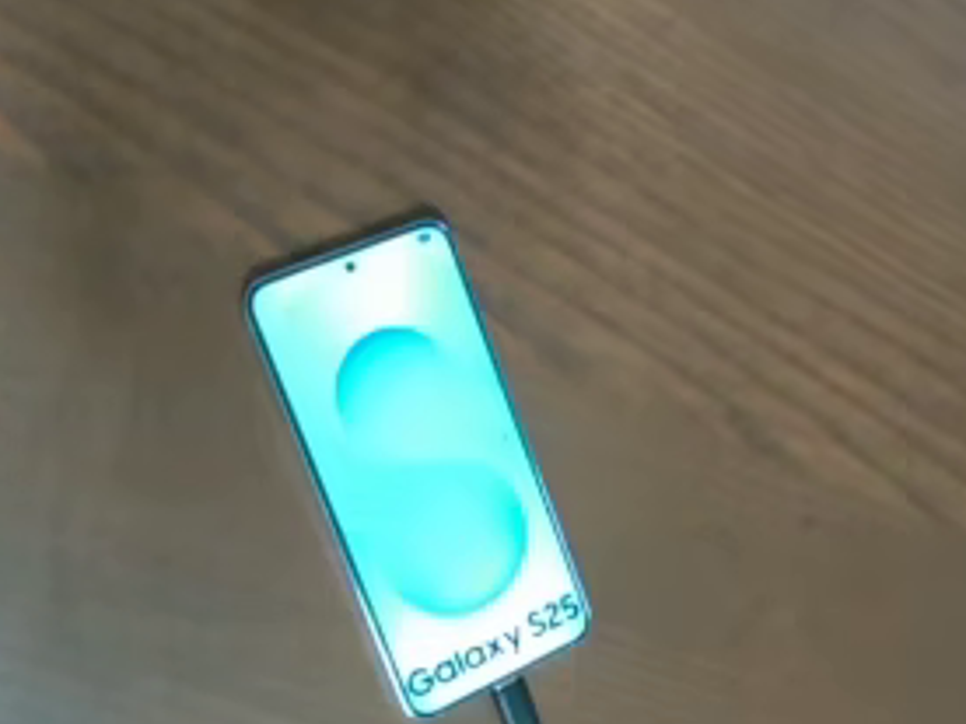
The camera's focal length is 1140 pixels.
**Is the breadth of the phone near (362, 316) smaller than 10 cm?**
yes

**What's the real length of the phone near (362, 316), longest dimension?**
around 14.5 cm

